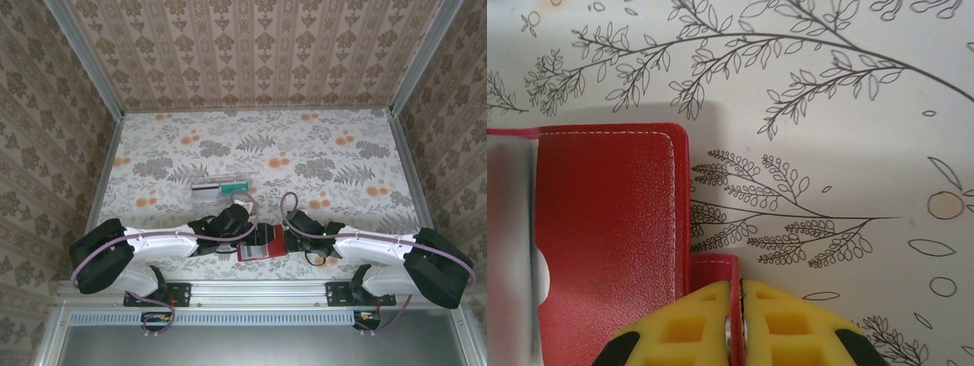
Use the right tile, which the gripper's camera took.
gripper tip distance to the red cover seen at x=610, y=229 (centimeters): 4.5
